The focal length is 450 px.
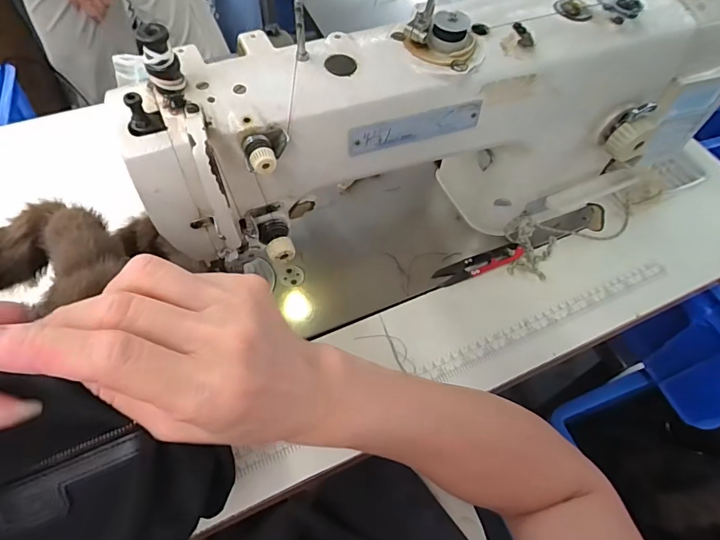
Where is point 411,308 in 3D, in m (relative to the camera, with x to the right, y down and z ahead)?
(0.053, 0.040, 0.462)

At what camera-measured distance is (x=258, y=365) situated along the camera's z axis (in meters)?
0.186

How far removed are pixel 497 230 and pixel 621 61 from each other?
20.5 centimetres

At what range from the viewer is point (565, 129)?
1.353 feet

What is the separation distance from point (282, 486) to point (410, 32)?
36.4cm

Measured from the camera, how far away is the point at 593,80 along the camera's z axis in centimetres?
37.5

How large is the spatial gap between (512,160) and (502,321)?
16.5cm

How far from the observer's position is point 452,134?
0.349 metres

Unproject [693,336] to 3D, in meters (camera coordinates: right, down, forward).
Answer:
(0.529, 0.106, 0.710)

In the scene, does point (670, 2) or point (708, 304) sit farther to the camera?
point (708, 304)

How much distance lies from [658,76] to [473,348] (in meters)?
0.304

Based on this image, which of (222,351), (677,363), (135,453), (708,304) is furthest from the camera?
(677,363)

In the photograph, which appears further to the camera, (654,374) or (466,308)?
(654,374)

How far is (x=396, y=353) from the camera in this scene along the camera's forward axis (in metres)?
0.439

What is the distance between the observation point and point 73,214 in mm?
345

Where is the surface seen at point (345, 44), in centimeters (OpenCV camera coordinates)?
(-1.0, -16.1, 32.0)

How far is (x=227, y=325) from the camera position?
18.5 centimetres

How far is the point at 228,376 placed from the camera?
17.2cm

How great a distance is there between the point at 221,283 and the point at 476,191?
0.371 metres

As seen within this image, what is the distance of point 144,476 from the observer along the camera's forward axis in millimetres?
255

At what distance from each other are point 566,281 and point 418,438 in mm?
312

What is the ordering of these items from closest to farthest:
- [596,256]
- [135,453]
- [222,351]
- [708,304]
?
[222,351] < [135,453] < [596,256] < [708,304]

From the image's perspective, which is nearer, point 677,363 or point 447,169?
point 447,169
